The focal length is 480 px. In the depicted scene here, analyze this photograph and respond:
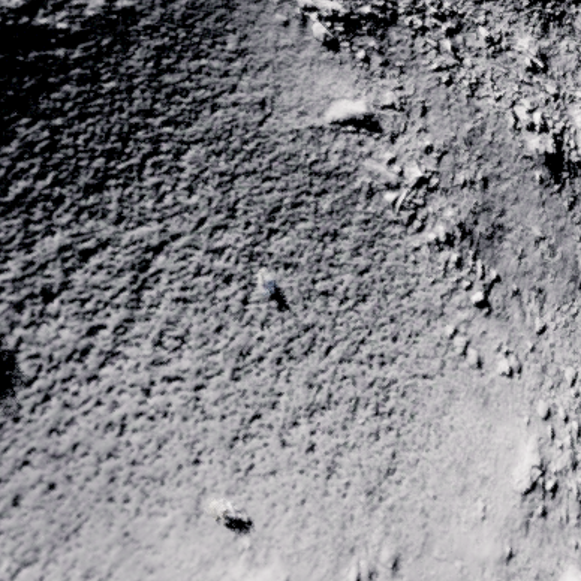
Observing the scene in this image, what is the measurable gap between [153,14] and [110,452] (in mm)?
596

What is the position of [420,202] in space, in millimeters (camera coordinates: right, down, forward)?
(222, -153, 795)

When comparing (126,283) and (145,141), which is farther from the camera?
(145,141)

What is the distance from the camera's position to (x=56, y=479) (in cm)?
49

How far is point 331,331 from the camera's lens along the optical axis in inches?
25.8

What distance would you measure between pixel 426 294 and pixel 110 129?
51 cm

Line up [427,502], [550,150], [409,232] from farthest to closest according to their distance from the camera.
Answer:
1. [550,150]
2. [409,232]
3. [427,502]

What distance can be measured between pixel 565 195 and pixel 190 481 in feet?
3.01

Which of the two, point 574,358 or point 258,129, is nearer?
point 258,129

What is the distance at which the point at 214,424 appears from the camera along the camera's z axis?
563 mm

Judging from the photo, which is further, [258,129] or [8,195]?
[258,129]

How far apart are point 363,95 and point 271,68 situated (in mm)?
175

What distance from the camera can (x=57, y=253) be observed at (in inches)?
21.3

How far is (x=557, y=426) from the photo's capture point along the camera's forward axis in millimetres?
778

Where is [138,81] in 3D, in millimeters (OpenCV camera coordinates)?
(-208, -289, 640)

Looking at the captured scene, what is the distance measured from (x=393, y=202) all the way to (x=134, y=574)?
0.59m

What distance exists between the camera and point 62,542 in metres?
0.48

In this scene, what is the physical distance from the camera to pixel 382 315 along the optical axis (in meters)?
0.70

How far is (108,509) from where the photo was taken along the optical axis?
19.7 inches

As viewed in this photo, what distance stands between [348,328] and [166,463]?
28cm

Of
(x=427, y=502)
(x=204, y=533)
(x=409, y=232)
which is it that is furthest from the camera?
(x=409, y=232)

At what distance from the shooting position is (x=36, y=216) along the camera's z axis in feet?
1.78

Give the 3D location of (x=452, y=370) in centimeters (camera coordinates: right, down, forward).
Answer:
(24, 12, 72)
